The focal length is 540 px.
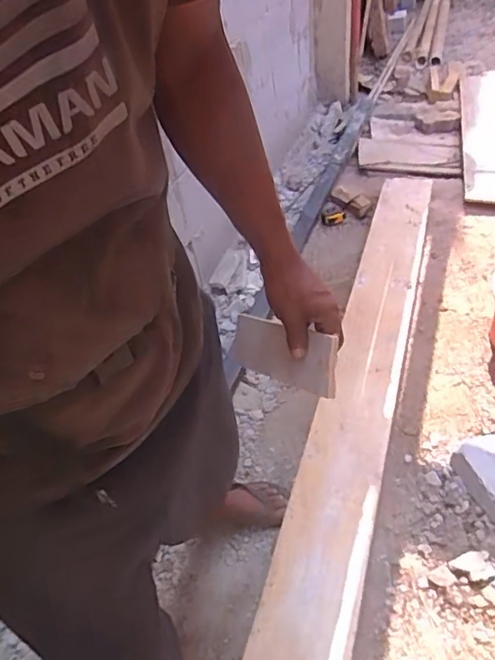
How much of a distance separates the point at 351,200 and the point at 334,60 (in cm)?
82.0

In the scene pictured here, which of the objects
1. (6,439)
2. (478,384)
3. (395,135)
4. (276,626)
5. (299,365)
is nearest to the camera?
(6,439)

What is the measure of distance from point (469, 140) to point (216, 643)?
2.02 m

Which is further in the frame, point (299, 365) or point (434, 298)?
point (434, 298)

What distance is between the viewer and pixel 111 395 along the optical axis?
432 mm

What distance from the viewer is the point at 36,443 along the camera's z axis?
0.42m

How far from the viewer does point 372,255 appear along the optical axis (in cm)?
165.1

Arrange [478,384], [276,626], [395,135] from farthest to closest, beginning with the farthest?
[395,135], [478,384], [276,626]

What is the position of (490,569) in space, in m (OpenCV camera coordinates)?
(0.472, 0.465, 1.058)

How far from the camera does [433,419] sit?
1.31 m

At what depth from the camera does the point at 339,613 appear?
37.42 inches

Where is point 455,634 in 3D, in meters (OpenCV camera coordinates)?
(0.377, 0.552, 0.990)

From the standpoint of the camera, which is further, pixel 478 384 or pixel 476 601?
pixel 478 384

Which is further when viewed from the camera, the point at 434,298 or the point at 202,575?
the point at 434,298

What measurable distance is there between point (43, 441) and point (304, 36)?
7.348 feet

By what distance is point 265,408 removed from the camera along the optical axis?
1.41m

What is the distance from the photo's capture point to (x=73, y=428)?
1.400 feet

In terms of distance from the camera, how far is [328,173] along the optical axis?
2.21 meters

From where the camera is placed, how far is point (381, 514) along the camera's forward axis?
117.5 cm

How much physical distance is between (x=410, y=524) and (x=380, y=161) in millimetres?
1507

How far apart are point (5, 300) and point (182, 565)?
3.226ft

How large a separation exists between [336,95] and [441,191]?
0.74 metres

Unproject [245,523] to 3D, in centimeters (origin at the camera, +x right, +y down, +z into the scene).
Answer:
(-0.4, 42.1, 119.0)
